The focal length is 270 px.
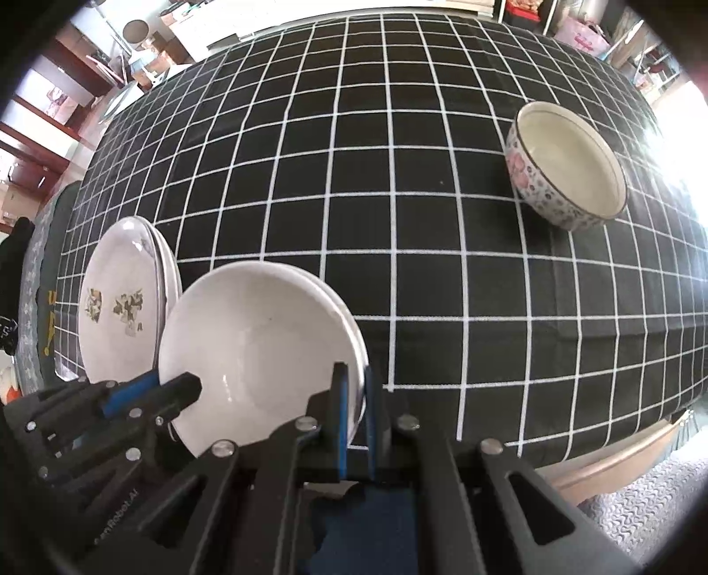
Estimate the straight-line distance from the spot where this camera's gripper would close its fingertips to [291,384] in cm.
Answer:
4.2

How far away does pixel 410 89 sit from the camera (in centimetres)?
19.9

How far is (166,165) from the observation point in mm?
233

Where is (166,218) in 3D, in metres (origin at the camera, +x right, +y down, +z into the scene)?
(-0.196, -0.085, 0.219)

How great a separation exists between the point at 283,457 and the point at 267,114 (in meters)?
0.290

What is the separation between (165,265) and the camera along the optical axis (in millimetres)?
161

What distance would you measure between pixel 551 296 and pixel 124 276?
15.01 inches

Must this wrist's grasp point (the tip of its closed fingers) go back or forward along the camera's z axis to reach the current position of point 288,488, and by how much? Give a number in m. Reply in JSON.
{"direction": "back", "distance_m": 0.078}

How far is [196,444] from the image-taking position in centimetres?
11.3

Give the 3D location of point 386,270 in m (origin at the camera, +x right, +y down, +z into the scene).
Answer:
(0.021, -0.020, 0.181)

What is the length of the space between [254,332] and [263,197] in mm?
119

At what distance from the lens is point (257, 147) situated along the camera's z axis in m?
0.212

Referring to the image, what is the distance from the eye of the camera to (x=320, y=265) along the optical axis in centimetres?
18.8

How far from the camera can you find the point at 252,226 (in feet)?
0.658

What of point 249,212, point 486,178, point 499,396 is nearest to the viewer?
point 499,396

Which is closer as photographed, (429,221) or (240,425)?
(240,425)

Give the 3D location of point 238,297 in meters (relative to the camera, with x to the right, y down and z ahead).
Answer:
(-0.062, -0.002, 0.134)

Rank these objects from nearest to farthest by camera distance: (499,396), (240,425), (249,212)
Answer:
1. (240,425)
2. (499,396)
3. (249,212)

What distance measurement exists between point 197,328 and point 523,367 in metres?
0.210

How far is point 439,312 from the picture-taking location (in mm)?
172

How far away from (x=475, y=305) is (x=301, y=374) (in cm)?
12.0

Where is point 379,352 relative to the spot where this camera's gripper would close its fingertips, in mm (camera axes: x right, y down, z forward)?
(14, -3, 46)

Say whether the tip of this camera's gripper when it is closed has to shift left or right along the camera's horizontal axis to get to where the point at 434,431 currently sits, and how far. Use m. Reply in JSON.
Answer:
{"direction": "right", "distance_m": 0.023}

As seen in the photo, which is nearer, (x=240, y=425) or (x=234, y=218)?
(x=240, y=425)

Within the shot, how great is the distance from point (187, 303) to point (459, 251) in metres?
0.172

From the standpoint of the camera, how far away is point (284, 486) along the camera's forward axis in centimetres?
5.1
